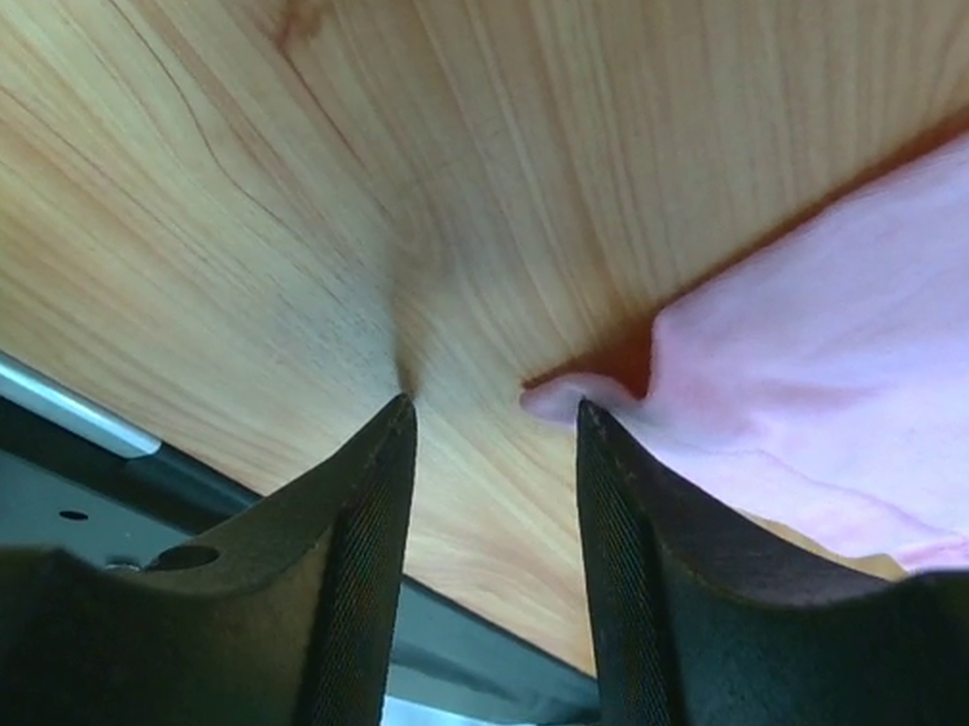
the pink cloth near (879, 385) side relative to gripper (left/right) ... Right
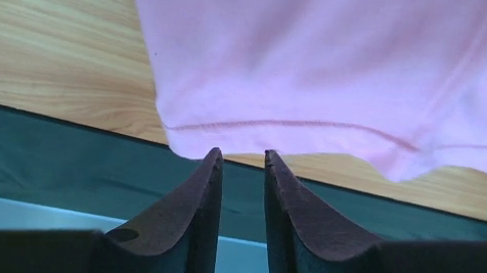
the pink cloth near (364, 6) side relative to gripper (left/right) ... Right
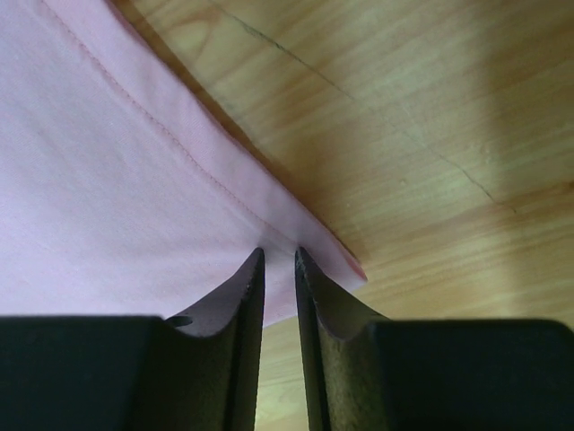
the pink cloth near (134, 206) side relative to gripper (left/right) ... Left
